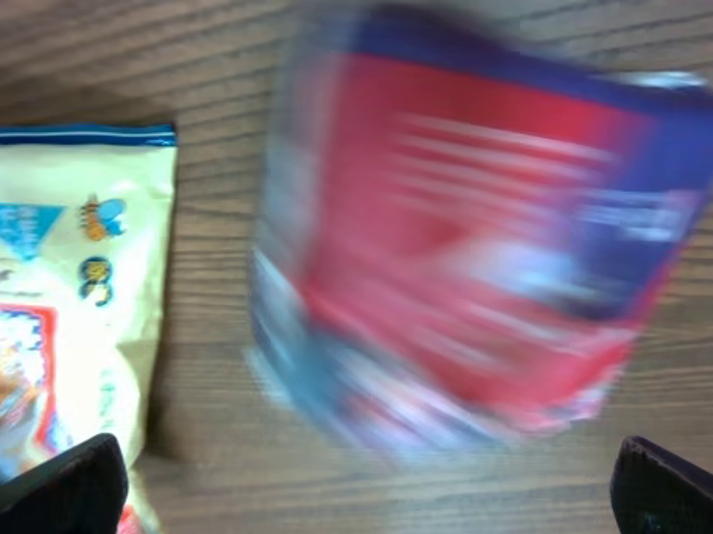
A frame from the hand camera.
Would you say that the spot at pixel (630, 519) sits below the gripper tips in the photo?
yes
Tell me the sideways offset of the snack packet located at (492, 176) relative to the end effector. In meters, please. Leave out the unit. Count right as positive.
+0.045
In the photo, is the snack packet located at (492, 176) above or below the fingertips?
above
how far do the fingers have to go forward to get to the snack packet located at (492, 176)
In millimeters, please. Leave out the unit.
108
